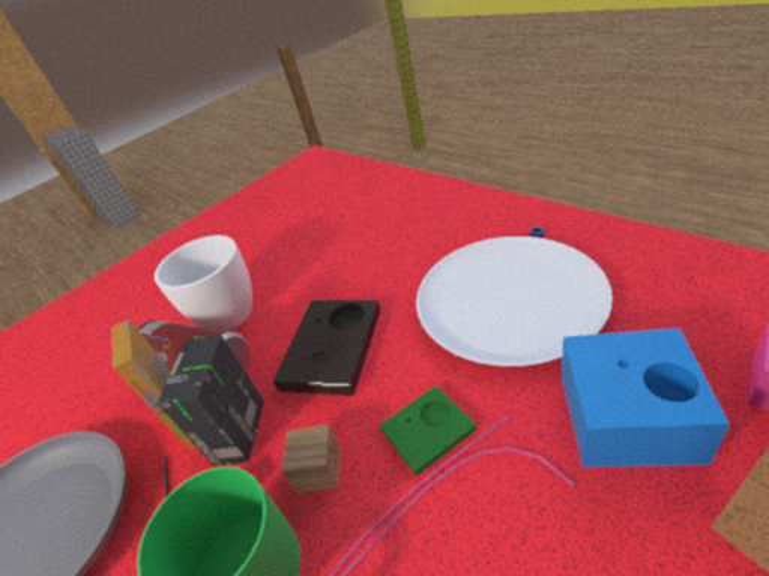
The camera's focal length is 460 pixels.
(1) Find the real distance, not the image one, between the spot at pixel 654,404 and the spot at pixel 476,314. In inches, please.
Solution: 7.9
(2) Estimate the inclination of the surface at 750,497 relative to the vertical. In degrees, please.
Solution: 26
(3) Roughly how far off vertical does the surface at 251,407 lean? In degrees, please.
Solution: 0
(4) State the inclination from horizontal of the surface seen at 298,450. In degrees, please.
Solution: 0
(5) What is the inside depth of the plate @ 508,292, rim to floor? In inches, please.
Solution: 0.5
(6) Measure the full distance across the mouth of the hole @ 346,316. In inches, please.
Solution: 1.7
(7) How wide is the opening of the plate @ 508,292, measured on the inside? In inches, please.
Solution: 7.6
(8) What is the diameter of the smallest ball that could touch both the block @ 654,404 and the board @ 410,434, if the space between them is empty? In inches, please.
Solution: 3.1
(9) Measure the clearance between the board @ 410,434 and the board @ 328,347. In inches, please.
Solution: 2.0
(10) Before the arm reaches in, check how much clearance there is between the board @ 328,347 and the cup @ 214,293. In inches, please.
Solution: 3.1
